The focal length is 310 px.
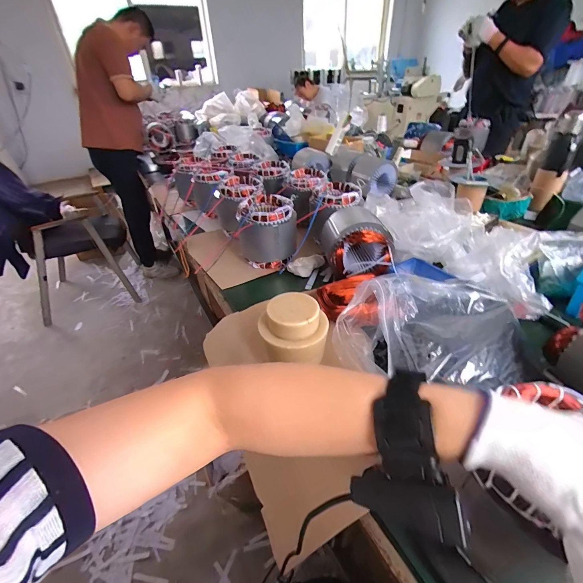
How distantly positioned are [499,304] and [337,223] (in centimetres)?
42.3

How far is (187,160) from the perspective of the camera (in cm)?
131.0

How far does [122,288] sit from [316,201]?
190.7cm

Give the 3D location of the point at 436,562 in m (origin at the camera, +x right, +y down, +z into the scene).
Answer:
(0.154, 0.287, 0.326)

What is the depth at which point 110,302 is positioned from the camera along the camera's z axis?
2.117 meters

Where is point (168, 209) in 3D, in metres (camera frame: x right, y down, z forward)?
(-0.525, -0.347, 1.313)

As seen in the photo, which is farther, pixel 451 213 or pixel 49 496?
pixel 451 213

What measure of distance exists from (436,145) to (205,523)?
6.641ft

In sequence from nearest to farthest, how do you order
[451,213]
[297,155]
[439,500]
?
[439,500]
[451,213]
[297,155]

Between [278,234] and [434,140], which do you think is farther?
[434,140]

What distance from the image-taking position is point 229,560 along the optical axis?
0.988 m

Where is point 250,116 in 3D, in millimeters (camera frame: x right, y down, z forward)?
(-338, -1441, 2540)

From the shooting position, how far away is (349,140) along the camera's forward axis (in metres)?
1.770

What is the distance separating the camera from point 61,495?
167 mm

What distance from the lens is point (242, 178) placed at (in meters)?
1.063

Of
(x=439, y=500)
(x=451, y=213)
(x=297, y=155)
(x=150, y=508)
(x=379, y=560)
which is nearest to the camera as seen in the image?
(x=439, y=500)

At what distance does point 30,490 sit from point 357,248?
2.653 feet

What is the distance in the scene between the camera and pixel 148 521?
106.6 cm

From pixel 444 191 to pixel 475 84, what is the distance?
1620 millimetres

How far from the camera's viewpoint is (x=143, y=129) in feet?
6.868

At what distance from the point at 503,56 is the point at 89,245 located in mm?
2655

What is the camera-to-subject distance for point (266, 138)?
6.654ft

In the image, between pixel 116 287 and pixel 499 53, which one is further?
pixel 116 287
